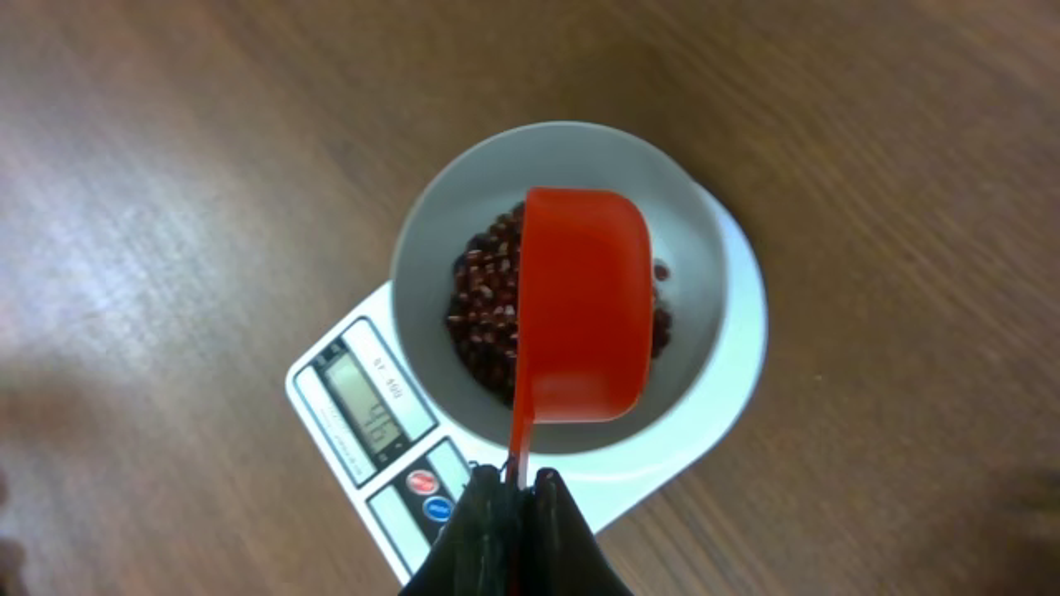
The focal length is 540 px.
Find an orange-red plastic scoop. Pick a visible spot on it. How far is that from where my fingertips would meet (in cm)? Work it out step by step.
Where the fingertips would meet: at (524, 494), depth: about 9.5 cm
Orange-red plastic scoop: at (583, 355), depth: about 10.0 cm
Forward = object depth - fingertip depth = 10.0 - 9.5 = 0.5 cm
Right of the fingertips: about 1.1 cm
Down from the fingertips: about -2.4 cm
Total distance = sqrt(forward^2 + right^2 + down^2) = sqrt(0.5^2 + 1.1^2 + (-2.4)^2) = 2.7 cm
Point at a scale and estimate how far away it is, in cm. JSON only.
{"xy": [403, 454], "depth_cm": 25.8}
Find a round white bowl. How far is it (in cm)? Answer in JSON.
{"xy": [550, 154], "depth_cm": 20.9}
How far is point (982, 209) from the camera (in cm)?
24.6
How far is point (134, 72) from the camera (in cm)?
35.2
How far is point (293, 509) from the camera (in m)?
0.28
